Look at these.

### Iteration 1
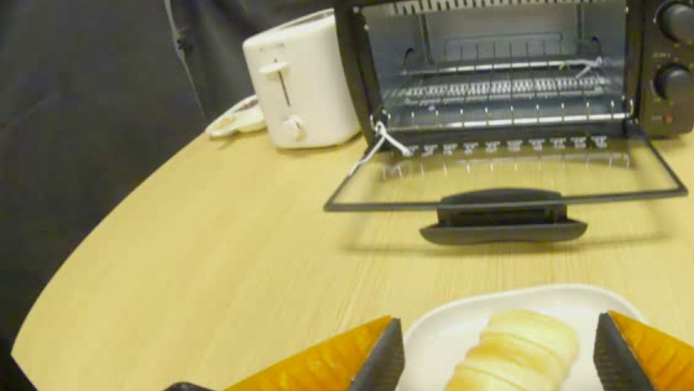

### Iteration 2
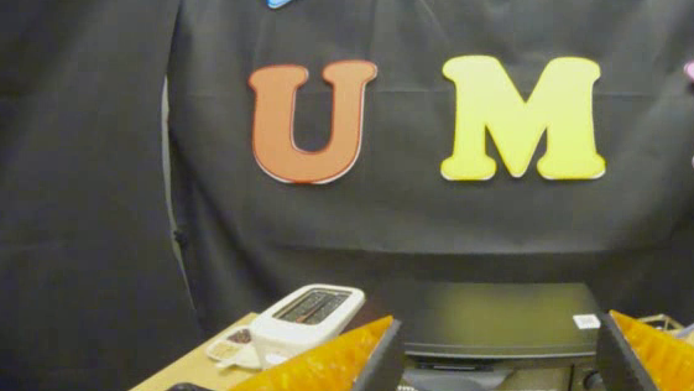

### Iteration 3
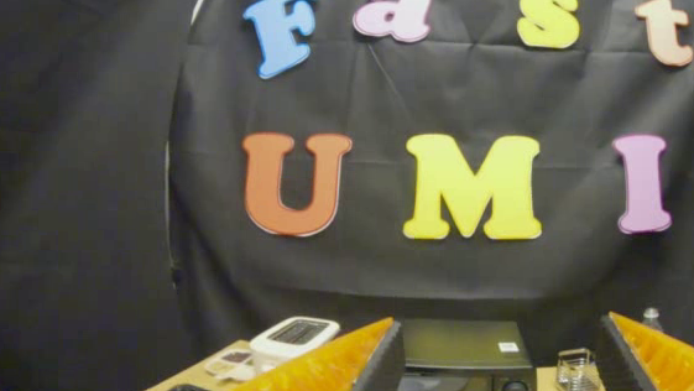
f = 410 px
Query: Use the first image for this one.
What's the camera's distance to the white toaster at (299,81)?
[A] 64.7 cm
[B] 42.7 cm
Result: B
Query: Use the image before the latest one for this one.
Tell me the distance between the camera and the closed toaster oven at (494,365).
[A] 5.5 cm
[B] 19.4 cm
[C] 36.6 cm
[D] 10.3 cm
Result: C
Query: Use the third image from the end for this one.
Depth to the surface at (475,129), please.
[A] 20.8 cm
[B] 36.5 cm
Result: B
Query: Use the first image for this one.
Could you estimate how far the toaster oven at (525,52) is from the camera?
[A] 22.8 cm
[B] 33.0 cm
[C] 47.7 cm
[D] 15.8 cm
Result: C
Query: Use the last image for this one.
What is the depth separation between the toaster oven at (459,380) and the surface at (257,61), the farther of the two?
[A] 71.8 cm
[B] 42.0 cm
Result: A
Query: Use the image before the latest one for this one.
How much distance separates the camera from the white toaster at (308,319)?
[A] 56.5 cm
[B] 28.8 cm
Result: A
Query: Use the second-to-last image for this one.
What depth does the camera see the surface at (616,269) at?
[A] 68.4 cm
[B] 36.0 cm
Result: A
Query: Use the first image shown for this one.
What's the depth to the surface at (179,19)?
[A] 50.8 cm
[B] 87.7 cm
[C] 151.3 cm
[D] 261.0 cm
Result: B
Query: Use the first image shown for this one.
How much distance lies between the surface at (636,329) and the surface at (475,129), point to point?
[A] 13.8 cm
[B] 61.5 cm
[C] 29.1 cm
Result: C
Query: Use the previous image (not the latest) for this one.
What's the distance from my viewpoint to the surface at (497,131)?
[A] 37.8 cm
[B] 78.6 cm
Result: B
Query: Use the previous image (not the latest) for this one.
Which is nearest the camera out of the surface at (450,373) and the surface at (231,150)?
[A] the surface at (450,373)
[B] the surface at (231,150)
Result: A
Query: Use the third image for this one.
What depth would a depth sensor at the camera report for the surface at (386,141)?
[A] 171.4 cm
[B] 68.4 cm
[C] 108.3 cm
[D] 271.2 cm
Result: C
